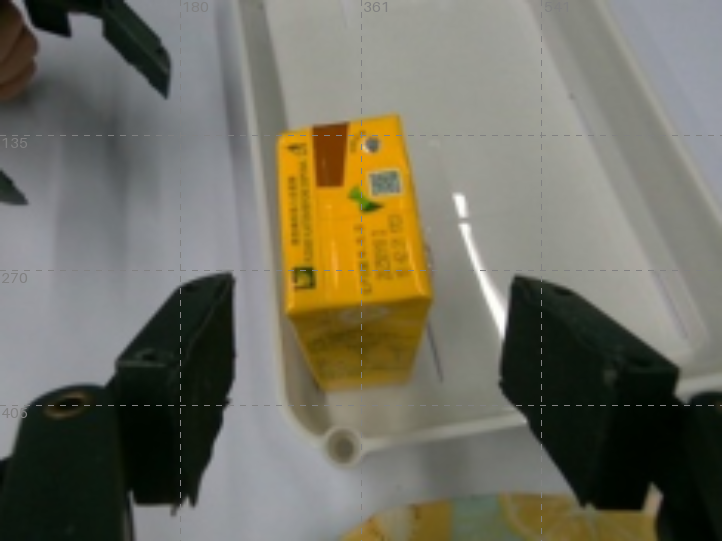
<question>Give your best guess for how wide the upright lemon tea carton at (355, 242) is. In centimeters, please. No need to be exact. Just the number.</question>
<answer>4</answer>
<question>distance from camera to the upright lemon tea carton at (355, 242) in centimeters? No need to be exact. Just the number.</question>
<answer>14</answer>
